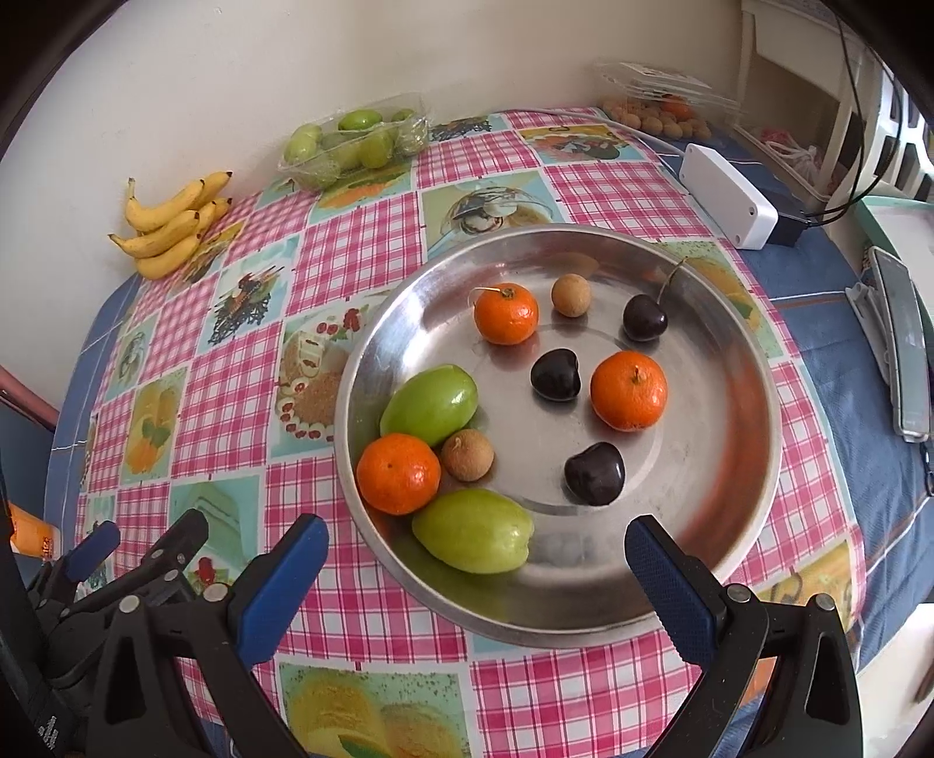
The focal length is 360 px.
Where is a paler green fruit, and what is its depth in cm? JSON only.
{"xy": [474, 530], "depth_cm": 14.4}
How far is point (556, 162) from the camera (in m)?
0.288
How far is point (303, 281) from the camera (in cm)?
27.8
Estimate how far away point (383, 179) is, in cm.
32.1
